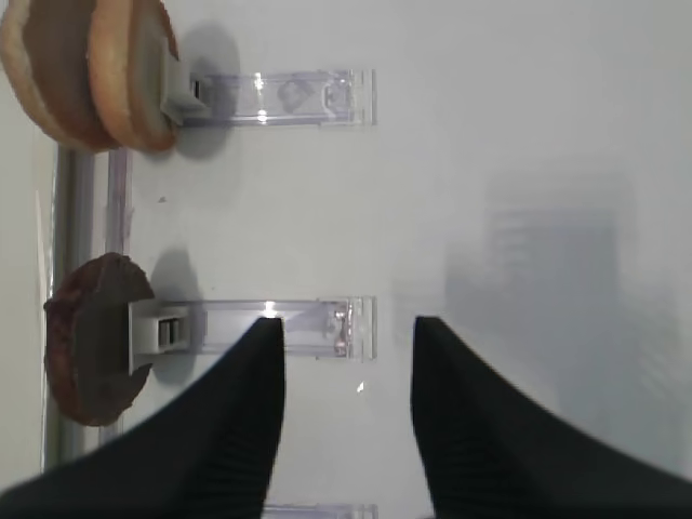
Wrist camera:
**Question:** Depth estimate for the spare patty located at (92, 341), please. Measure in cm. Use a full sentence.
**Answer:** Along the camera's viewing axis, the spare patty located at (92, 341) is 26.9 centimeters out.

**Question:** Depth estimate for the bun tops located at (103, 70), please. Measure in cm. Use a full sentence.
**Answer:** Along the camera's viewing axis, the bun tops located at (103, 70) is 26.0 centimeters out.

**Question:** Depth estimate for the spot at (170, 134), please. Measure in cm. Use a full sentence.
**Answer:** Along the camera's viewing axis, the spot at (170, 134) is 32.2 centimeters out.

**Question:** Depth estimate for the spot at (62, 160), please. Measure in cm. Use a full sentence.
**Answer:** Along the camera's viewing axis, the spot at (62, 160) is 35.5 centimeters out.

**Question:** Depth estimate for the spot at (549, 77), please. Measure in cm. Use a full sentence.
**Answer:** Along the camera's viewing axis, the spot at (549, 77) is 32.6 centimeters out.

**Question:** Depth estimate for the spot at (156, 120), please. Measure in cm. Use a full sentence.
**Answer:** Along the camera's viewing axis, the spot at (156, 120) is 30.0 centimeters out.

